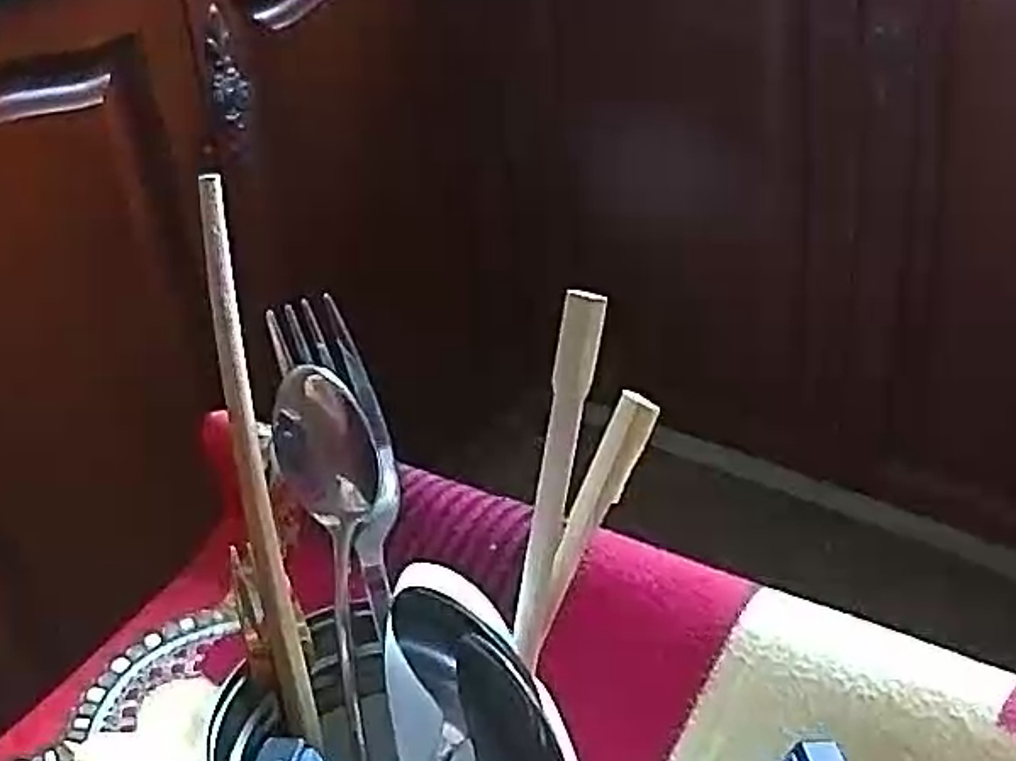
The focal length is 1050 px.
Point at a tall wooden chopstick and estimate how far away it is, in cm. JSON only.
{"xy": [575, 351], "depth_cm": 21.5}
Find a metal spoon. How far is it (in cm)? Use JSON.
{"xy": [321, 443], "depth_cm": 25.1}
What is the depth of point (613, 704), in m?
0.356
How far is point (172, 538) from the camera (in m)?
0.948
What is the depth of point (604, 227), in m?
1.144
